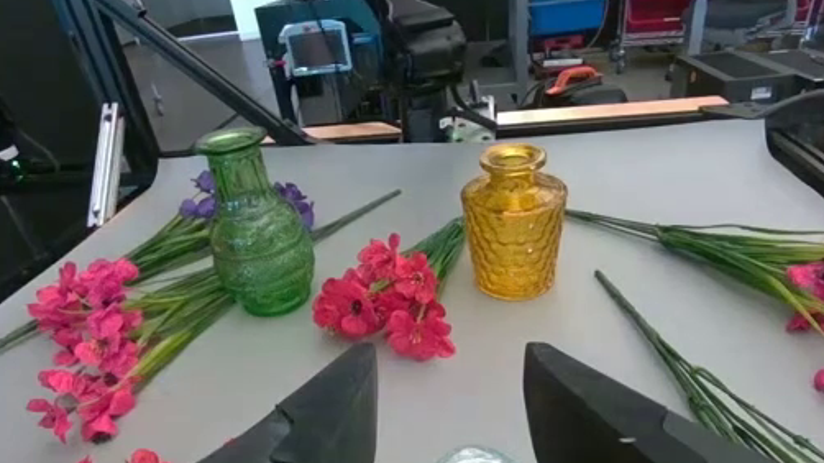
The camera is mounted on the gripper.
Input: If I stand where the camera is, which way do I move my hand to go from the yellow vase seen at (516, 197) to the green vase seen at (260, 237), left or right?
A. left
B. right
Output: A
Input: Spin the picture a full turn in its own plane. Which side of the green vase seen at (260, 237) is the yellow vase seen at (516, 197) on then, right or left?
A. left
B. right
Output: B
